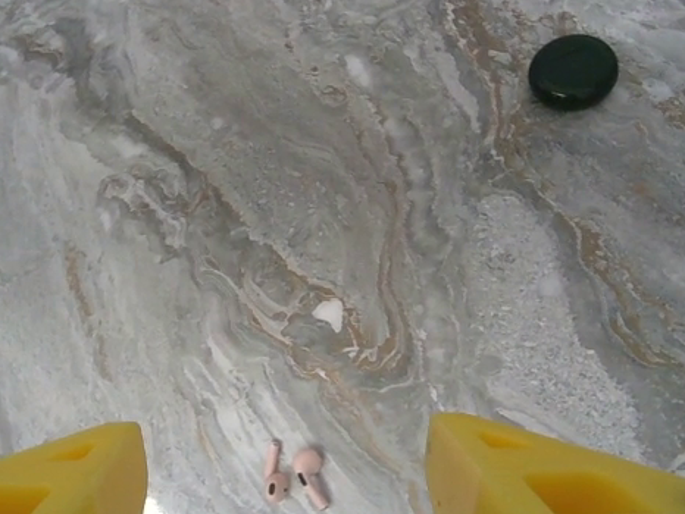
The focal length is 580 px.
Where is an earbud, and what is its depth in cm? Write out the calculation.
Position in the image: (307, 461)
Edges: (305, 450), (313, 505)
Size in pixels = √((313 − 305)² + (505 − 450)²) = 56 px
Actual size ≈ 3.0 cm
Distance from the camera = focal length × actual size / size in pixels = 580 × 3.0 / 56 = 31.1 cm
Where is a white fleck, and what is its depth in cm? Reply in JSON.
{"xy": [330, 310], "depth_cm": 36.1}
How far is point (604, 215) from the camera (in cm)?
32.2
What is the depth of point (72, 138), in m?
0.50
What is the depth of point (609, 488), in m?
0.07
